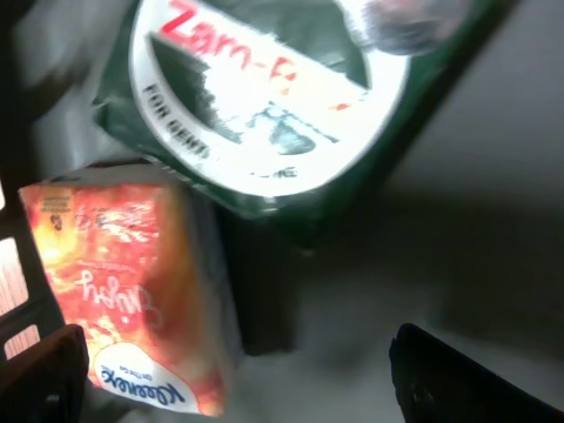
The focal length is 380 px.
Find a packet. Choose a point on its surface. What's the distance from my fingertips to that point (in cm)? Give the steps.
Where the fingertips would meet: pixel (231, 347), depth ≈ 9.5 cm
Packet: pixel (121, 225), depth ≈ 9.6 cm
Ahead = object depth - fingertip depth = 9.6 - 9.5 = 0.1 cm
Right of the fingertips ≈ -2.8 cm
Down from the fingertips ≈ -3.1 cm
Distance = √(ahead² + right² + down²) = √(0.1² + (-2.8)² + (-3.1)²) = 4.2 cm
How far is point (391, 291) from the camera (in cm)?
10.8
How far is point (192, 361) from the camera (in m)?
0.106
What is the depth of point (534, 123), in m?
0.083
